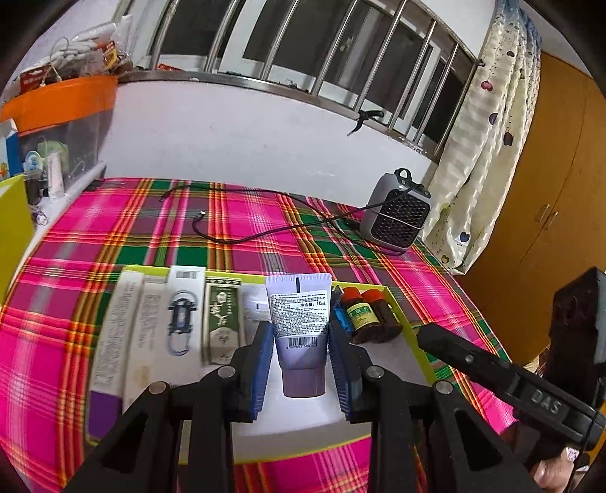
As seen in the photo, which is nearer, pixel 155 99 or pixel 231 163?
pixel 155 99

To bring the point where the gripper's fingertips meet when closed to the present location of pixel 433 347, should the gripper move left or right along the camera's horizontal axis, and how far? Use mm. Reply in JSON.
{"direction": "right", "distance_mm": 82}

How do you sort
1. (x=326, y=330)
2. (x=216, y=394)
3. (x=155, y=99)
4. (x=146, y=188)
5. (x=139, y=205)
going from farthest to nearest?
(x=155, y=99), (x=146, y=188), (x=139, y=205), (x=326, y=330), (x=216, y=394)

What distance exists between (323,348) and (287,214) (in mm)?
311

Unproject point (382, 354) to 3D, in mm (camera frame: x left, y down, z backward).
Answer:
(-88, 94, -225)

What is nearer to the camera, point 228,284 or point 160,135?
point 228,284

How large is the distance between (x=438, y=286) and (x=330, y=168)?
0.447 metres

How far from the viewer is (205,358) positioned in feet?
0.445

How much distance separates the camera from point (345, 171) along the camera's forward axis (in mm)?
660

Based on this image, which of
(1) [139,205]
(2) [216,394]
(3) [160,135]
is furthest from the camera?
(3) [160,135]

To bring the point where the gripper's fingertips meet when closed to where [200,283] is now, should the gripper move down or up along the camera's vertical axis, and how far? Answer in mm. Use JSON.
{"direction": "up", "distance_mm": 22}

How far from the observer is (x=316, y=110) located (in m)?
0.512

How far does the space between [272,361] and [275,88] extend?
0.575m

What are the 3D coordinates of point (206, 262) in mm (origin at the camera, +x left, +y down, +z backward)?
(105, -4, -245)

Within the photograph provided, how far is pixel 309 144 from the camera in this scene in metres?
0.570

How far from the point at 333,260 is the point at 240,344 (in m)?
0.210

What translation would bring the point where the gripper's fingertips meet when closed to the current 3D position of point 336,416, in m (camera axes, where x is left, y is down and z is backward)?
(-0.030, 0.088, -0.030)

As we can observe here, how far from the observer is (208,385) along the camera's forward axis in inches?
2.72

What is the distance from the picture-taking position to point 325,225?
41.1cm

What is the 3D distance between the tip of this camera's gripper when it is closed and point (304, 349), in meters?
0.018

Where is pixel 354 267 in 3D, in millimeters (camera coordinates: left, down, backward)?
(-79, 3, -334)

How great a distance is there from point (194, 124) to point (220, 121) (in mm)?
65

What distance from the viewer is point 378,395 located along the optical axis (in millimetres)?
67

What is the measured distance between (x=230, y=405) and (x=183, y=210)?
31.8cm

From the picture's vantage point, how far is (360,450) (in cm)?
14.1

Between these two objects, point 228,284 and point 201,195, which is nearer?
point 228,284

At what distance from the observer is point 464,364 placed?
10.3 centimetres
